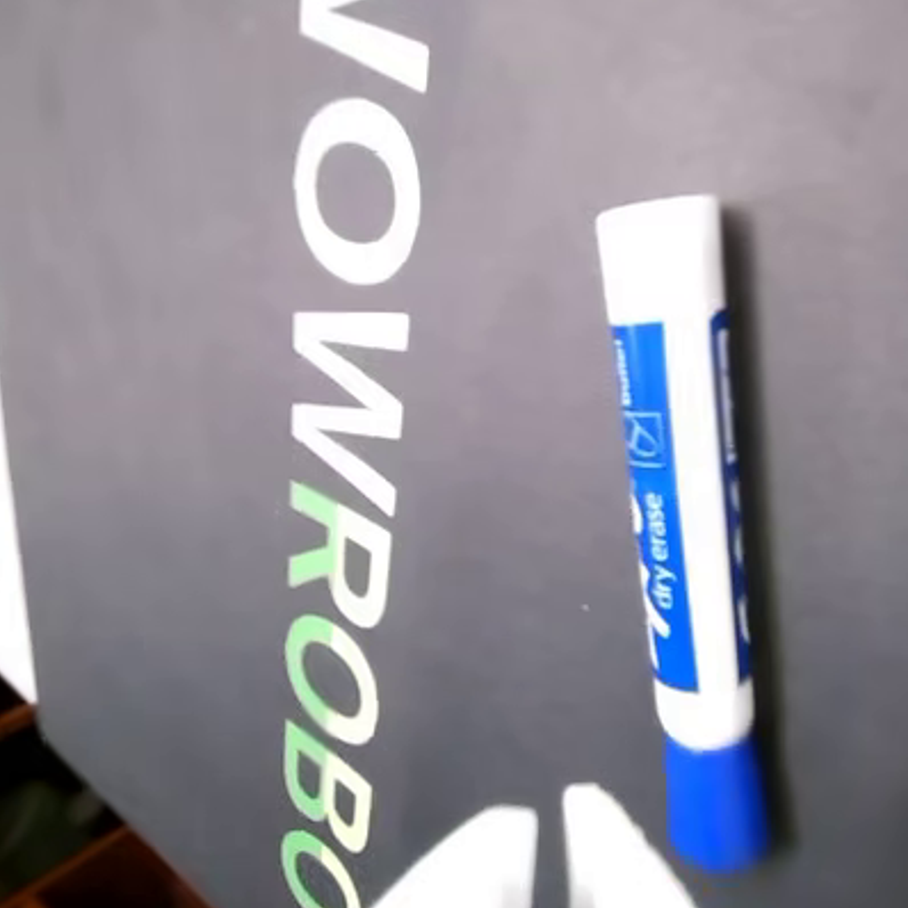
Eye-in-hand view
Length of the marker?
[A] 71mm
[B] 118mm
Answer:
B
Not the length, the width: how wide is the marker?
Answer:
17mm
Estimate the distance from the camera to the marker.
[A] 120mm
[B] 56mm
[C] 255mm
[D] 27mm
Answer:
A
